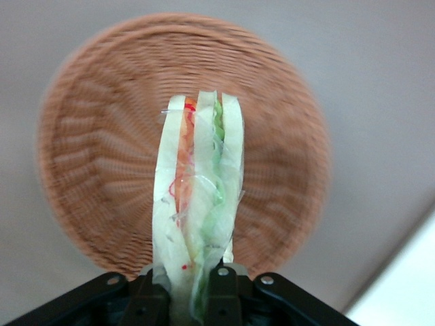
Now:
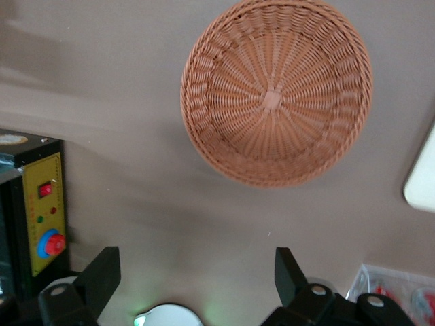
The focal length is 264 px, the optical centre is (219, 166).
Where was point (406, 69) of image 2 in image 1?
[378, 181]
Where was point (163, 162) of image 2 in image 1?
[22, 202]
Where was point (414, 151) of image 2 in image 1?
[361, 286]
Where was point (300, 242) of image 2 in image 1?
out of view
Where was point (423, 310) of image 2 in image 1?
out of view
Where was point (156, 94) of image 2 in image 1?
[27, 105]
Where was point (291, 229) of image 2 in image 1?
out of view
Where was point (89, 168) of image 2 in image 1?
out of view
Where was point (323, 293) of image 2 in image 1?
on the gripper
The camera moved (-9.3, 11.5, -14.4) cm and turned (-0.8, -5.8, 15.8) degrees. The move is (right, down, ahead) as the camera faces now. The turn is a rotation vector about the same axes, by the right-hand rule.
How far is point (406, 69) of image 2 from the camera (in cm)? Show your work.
Match in image 1: (378, 181)
Lens distortion: small
With the camera's turn undone = (378, 181) rotated by (0.8, 5.8, -15.8) degrees = (414, 127)
Disparity in y = 127 - 69 = 58 px
Pixels from centre = 127 - 166 = -39 px
Depth = (focal length · move down - pixels from centre · move ahead) / disparity = (264 · 11.5 - (-39) · (-14.4)) / 58 = (3036 - 561.6) / 58 = 2474.4 / 58 = 42.7 cm
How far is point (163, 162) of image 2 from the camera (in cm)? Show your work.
Match in image 1: (22, 202)
Lens distortion: small
With the camera's turn undone = (22, 202) rotated by (0.8, 5.8, -15.8) degrees = (76, 241)
Disparity in x = 76 - 163 = -87 px
Pixels from centre = 76 - 219 = -143 px
Depth = (focal length · move right - pixels from centre · move ahead) / disparity = (264 · (-9.3) - (-143) · (-14.4)) / (-87) = (-2455.2 - 2059.2) / (-87) = -4514.4 / (-87) = 51.9 cm
